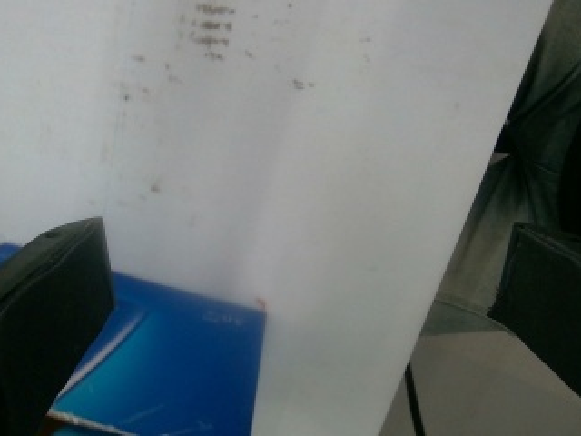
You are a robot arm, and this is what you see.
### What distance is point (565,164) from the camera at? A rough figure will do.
Approximately 42 centimetres.

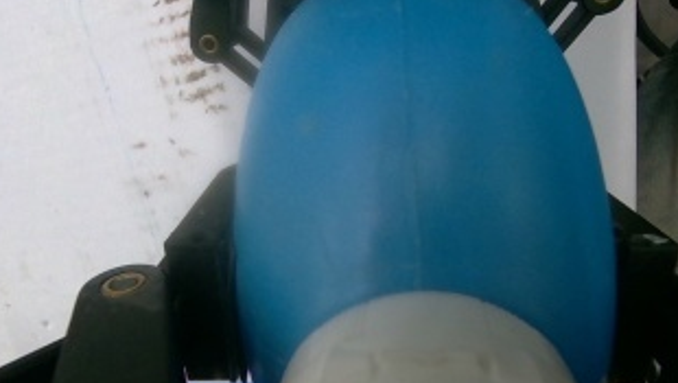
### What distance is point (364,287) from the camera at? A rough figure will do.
Approximately 7 centimetres.

